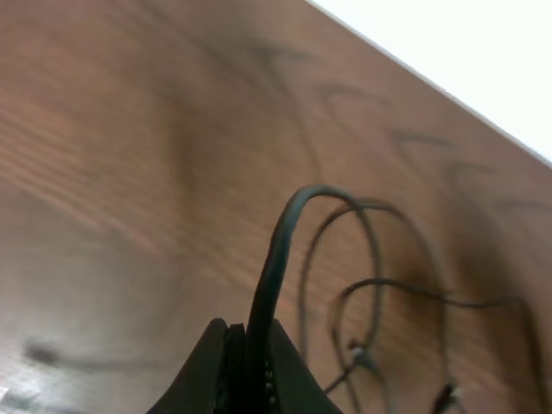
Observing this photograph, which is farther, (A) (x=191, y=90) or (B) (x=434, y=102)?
(B) (x=434, y=102)

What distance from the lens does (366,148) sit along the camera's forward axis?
468 mm

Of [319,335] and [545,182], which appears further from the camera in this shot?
[545,182]

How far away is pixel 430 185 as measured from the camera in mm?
503

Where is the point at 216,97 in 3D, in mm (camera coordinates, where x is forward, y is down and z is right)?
(398, -118, -64)

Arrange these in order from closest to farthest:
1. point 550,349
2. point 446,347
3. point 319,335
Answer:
point 319,335 → point 446,347 → point 550,349

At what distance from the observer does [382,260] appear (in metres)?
0.459

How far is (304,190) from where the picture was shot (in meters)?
0.421

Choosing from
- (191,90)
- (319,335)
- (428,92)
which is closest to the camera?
(191,90)

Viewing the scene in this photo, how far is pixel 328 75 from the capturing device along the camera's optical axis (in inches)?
18.06

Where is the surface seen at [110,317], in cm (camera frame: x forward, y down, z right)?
(33.1, 10.2, -15.2)

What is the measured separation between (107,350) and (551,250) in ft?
2.025

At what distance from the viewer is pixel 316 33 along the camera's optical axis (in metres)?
0.459

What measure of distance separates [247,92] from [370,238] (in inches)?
8.76

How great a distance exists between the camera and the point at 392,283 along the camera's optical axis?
1.512 feet

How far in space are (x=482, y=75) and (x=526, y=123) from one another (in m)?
0.115

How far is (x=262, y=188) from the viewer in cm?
40.7

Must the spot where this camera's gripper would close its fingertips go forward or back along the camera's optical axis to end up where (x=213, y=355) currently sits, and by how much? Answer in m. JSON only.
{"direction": "back", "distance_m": 0.023}

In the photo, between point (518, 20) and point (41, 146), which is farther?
point (518, 20)

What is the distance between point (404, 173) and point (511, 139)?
8.29 inches

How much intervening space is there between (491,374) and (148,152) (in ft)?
1.675

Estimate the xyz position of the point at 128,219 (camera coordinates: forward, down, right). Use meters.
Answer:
(0.347, 0.012, -0.142)

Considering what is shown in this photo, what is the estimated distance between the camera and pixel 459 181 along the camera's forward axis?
0.524 metres

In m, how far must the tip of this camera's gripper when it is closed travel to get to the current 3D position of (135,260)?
0.281

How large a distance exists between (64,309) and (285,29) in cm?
38.2

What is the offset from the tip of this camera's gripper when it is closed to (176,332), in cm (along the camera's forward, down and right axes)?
(25.9, 8.8, -8.8)

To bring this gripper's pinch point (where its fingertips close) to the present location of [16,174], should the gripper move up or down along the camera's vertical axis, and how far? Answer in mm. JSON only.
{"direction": "up", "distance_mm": 63}
